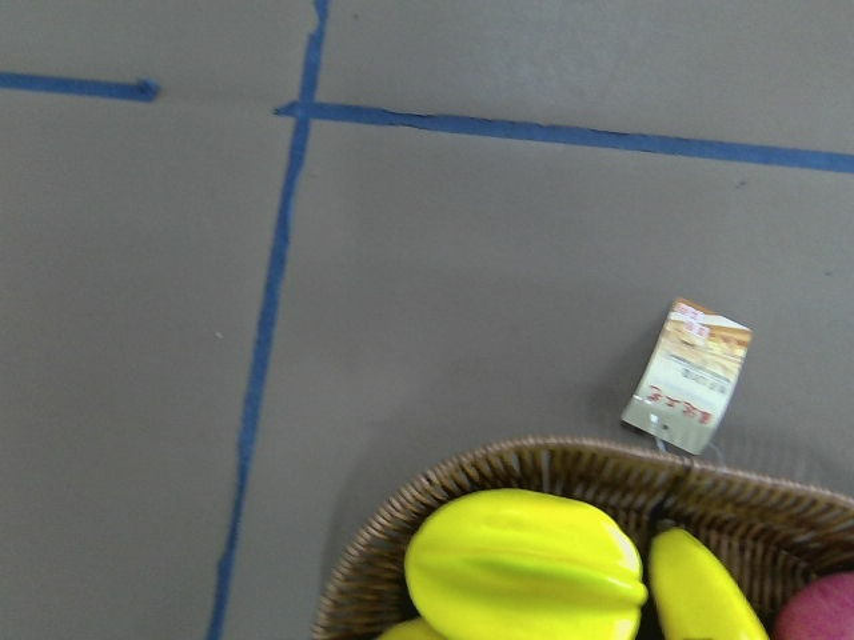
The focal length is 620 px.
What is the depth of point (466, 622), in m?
0.258
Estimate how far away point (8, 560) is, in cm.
34.5
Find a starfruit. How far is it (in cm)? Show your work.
Location: (505, 563)
Opposite edges: (404, 564), (639, 564)
Span in the image = 639 - 404 = 235 px
True span ~ 10.1 cm
Depth = focal length * true span / span in the image = 620 * 10.1 / 235 = 26.6 cm
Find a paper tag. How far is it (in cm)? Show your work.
Location: (683, 394)
Opposite edges: (661, 439), (718, 315)
Span in the image = sqrt((718 - 661)**2 + (439 - 315)**2) = 136 px
True span ~ 7.2 cm
Depth = focal length * true span / span in the image = 620 * 7.2 / 136 = 32.8 cm
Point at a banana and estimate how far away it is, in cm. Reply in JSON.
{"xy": [701, 606], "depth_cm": 25.6}
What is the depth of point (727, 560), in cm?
30.2
